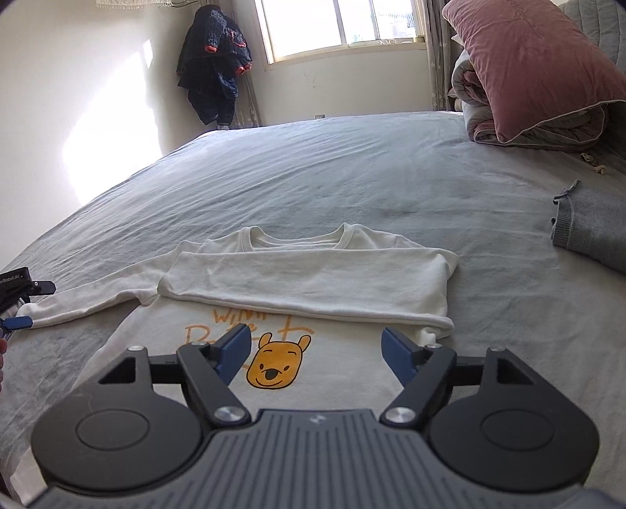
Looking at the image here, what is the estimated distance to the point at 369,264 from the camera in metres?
0.313

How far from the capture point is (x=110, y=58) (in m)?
1.329

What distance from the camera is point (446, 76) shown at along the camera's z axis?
5.482 feet

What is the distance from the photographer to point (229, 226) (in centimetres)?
48.2

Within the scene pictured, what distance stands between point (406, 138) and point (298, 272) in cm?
66.0

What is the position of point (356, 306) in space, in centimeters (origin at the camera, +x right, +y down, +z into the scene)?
(3.8, 4.3, 26.4)

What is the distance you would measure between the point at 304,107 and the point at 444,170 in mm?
2199

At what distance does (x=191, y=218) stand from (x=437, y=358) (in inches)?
22.11

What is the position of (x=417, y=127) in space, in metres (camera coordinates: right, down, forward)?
(0.363, -0.472, 0.915)

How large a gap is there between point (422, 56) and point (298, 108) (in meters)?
1.188

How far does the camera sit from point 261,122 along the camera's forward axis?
8.331 ft

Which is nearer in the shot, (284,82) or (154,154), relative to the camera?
(154,154)

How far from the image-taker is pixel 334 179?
57.7cm

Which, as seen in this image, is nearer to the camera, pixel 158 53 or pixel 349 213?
pixel 349 213

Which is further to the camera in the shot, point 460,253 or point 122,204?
point 122,204

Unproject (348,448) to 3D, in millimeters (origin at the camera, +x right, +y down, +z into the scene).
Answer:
(6, 36, 47)

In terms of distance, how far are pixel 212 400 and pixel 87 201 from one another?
2084mm

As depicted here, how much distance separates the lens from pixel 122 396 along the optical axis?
5.4 centimetres

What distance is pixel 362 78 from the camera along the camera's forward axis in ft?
6.717

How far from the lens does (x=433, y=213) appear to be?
39.4cm

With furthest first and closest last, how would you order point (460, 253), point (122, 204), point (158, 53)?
1. point (158, 53)
2. point (122, 204)
3. point (460, 253)

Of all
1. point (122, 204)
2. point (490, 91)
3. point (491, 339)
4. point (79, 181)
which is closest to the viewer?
point (491, 339)

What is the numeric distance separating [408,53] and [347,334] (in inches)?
95.19
